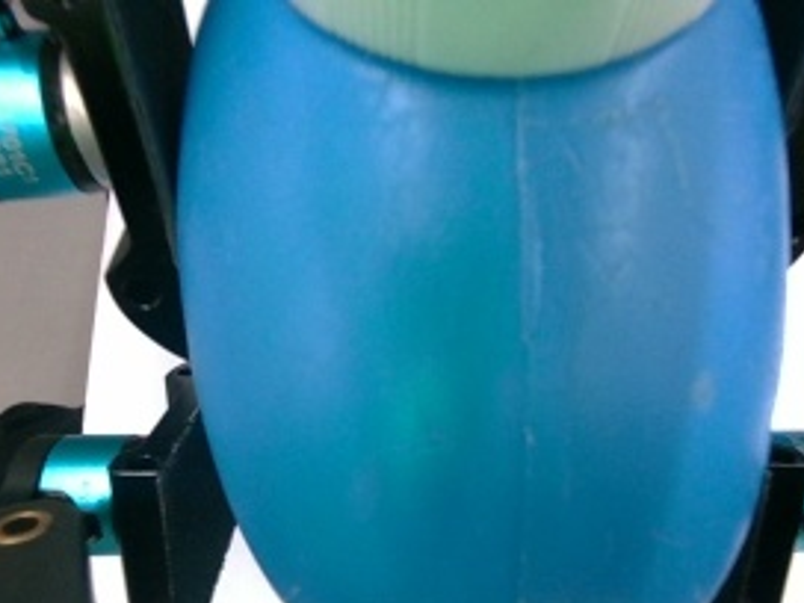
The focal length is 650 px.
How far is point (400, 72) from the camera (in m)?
0.041
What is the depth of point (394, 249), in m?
0.043
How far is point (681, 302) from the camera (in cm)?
4.5
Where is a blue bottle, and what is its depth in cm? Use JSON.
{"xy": [483, 246], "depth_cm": 4.2}
